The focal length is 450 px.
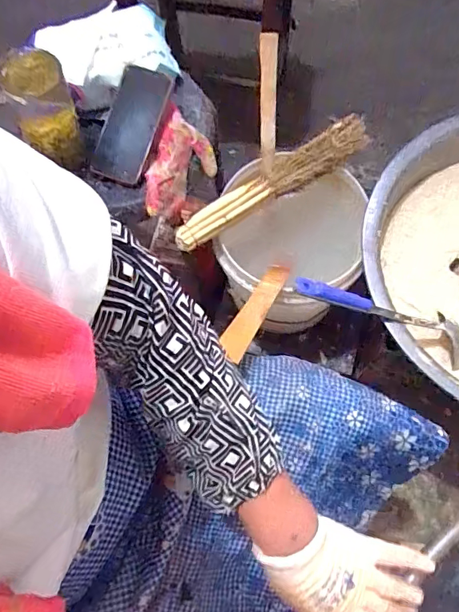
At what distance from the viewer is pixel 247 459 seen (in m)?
0.348

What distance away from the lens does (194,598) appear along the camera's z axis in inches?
17.52

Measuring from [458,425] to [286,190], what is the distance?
2.258 feet

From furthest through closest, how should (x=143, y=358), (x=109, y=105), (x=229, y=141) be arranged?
(x=229, y=141), (x=109, y=105), (x=143, y=358)

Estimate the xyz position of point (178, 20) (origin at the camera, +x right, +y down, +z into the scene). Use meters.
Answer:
(-0.130, -0.739, 1.293)

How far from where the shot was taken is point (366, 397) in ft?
1.629

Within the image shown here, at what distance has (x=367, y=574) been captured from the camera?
1.250 ft

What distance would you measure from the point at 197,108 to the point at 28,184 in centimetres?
52.3

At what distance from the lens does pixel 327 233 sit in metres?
0.785

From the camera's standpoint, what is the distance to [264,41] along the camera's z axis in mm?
721

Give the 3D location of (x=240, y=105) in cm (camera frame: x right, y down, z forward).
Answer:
(3.0, -49.7, 121.4)

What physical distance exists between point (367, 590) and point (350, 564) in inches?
1.41

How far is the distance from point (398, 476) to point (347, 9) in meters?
1.424

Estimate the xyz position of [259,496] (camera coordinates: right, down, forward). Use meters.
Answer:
(0.026, 0.163, 0.358)

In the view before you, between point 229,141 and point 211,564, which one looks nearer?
point 211,564

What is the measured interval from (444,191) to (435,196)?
1.9 centimetres

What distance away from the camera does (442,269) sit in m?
0.768

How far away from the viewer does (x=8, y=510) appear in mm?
259

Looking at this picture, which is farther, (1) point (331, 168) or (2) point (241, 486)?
(1) point (331, 168)

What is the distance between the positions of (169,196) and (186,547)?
1.526 feet

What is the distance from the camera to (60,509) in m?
0.316

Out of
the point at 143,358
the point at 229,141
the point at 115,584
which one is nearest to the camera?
the point at 143,358

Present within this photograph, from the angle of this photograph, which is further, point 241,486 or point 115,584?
point 115,584
